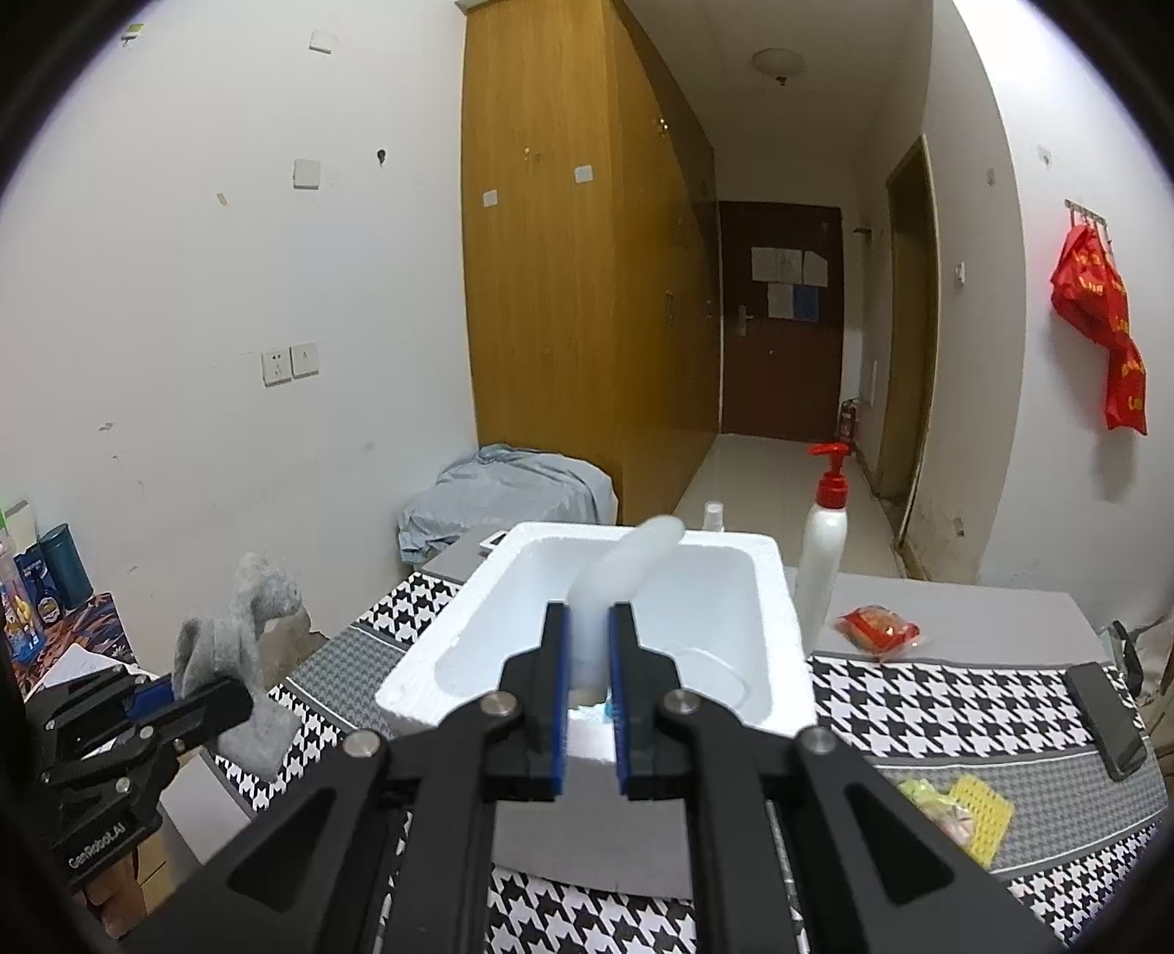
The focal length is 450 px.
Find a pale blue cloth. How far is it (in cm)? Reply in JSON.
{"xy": [503, 485], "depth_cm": 145.3}
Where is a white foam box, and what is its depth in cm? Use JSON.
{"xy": [715, 607], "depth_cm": 27.5}
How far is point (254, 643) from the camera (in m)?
0.138
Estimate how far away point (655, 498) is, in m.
2.045
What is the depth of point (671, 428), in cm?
219.0
